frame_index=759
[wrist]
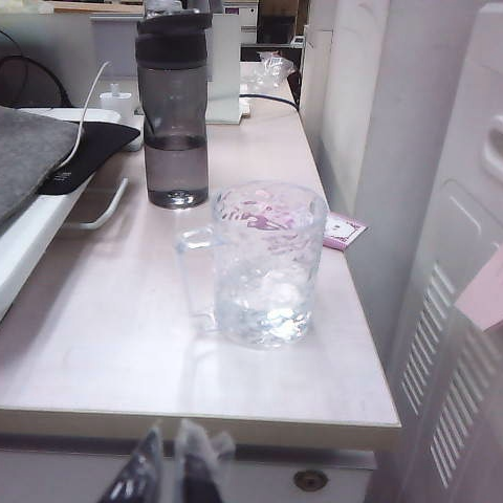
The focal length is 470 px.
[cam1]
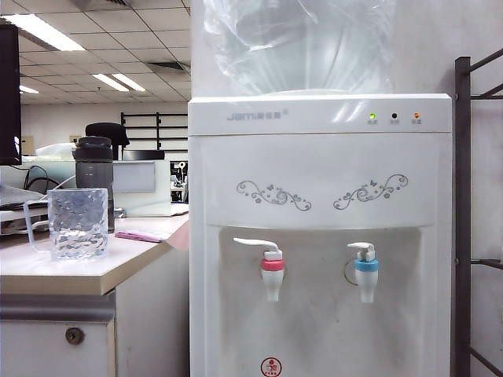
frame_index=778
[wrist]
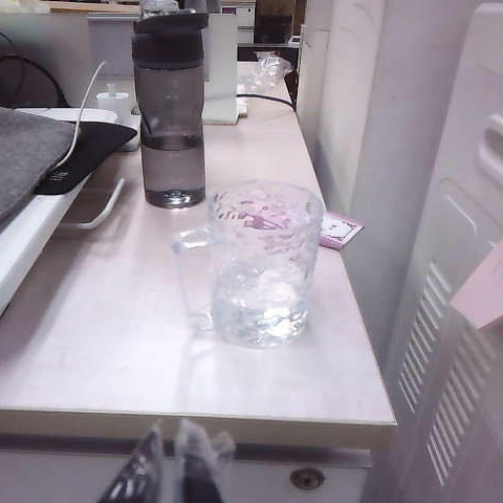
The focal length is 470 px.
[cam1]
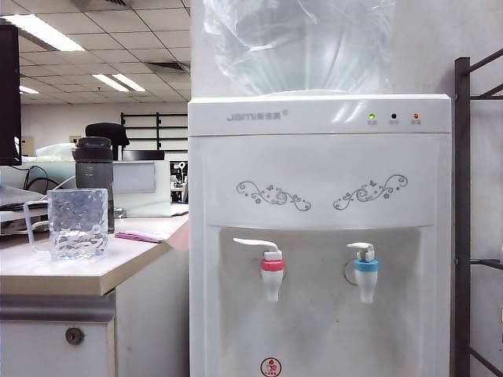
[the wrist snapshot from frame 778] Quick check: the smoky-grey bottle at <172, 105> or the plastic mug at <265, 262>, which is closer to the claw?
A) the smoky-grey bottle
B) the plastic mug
B
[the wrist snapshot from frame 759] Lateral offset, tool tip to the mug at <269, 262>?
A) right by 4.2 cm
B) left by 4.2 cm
A
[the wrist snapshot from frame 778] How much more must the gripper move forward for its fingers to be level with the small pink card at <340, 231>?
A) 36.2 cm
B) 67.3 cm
A
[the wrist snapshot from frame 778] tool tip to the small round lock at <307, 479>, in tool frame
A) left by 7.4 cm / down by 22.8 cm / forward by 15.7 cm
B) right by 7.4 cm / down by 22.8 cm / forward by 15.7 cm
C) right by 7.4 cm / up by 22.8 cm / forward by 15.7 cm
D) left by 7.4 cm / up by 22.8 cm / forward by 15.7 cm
B
